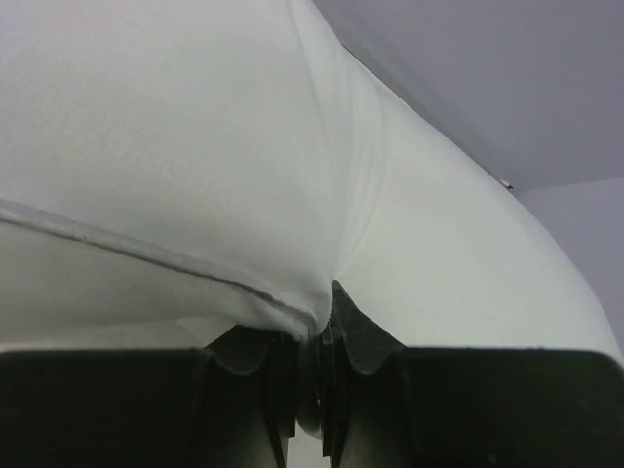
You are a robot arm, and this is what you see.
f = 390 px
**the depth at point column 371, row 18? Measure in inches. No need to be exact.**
I'd estimate 19 inches.

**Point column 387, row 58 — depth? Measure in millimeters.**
The depth is 539 millimeters.

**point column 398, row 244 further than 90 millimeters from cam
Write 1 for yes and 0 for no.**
1

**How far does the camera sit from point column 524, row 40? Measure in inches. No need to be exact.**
The camera is 18 inches from point column 524, row 40.

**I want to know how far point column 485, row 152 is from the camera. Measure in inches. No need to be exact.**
Close to 26 inches.

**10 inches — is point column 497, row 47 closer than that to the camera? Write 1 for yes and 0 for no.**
0

